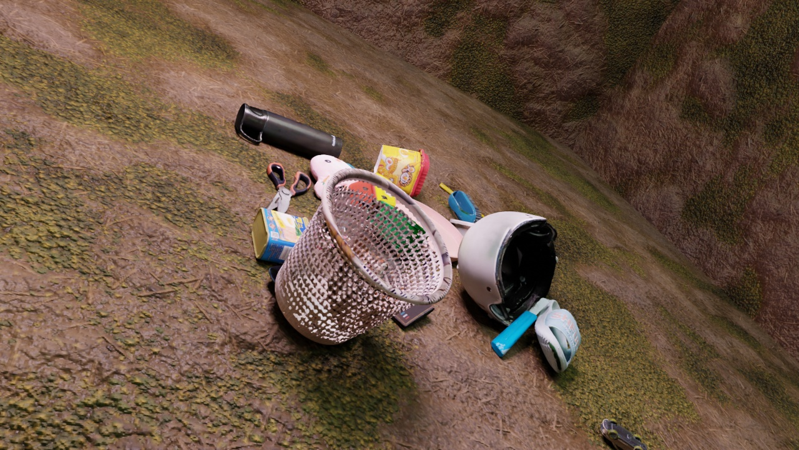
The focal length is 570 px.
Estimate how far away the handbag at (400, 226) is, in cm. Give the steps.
Edge pixels: (371, 211), (419, 248)
Physical size parallel to the image plane ≈ 12.5 cm
Size in the image = √((419 - 371)² + (248 - 211)²) = 61 px
Distance from the camera = focal length × physical size / size in the image = 570 × 12.5 / 61 = 116.8 cm
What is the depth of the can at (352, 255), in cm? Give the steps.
Edge pixels: (318, 221), (390, 290)
Physical size parallel to the image plane ≈ 17.5 cm
Size in the image = √((390 - 318)² + (290 - 221)²) = 100 px
Distance from the camera = focal length × physical size / size in the image = 570 × 17.5 / 100 = 99.8 cm
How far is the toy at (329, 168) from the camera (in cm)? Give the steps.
Edge pixels: (315, 194), (349, 164)
Physical size parallel to the image plane ≈ 10.2 cm
Size in the image = √((349 - 315)² + (194 - 164)²) = 45 px
Distance from the camera = focal length × physical size / size in the image = 570 × 10.2 / 45 = 129.2 cm
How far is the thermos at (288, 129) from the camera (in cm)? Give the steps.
Edge pixels: (235, 118), (340, 153)
Physical size parallel to the image plane ≈ 25.4 cm
Size in the image = √((340 - 235)² + (153 - 118)²) = 111 px
Distance from the camera = focal length × physical size / size in the image = 570 × 25.4 / 111 = 130.4 cm
